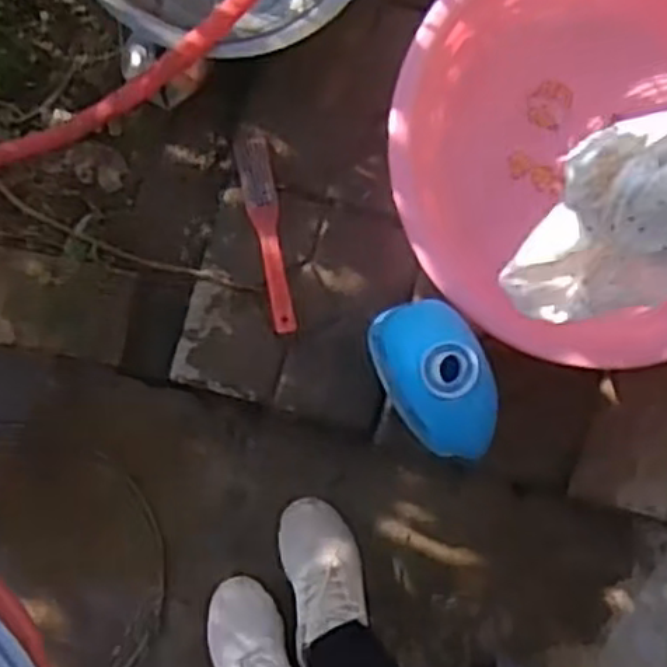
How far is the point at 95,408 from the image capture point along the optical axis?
3.672ft

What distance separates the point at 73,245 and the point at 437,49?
0.457 metres

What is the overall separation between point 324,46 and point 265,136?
12.3 centimetres

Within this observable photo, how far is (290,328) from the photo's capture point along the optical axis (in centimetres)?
106.7

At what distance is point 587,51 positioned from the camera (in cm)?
103.2

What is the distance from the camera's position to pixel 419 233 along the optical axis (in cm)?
95.4

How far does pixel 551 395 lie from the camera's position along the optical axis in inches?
43.77

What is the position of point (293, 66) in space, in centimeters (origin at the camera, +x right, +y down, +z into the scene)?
(-4.7, -31.1, 108.2)

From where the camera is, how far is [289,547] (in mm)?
1094

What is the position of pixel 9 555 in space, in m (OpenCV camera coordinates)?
(-0.397, 0.272, 1.099)

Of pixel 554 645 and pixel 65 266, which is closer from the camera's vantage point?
pixel 65 266

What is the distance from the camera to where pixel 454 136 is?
1.002 meters

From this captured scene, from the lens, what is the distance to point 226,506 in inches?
44.07

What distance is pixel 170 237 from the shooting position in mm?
1098

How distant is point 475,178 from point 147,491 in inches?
21.33

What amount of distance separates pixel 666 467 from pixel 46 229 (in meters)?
0.771

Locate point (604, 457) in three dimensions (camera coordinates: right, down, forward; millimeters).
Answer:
(323, 148, 1091)

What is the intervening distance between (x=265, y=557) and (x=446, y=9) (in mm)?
653

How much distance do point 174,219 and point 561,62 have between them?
47.7 centimetres
